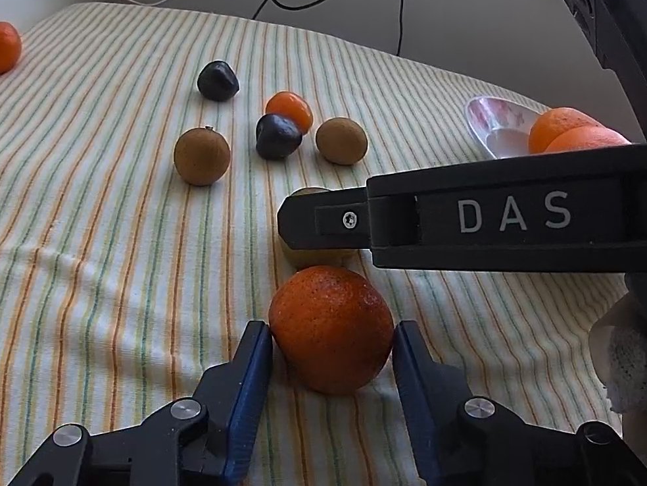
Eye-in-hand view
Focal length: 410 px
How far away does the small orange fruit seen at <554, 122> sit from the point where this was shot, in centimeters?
24.7
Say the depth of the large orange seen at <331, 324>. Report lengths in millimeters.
105
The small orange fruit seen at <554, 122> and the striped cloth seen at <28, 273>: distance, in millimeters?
309
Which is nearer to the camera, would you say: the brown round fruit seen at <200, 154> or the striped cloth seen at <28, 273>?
striped cloth
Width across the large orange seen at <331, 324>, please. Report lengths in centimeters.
3.2
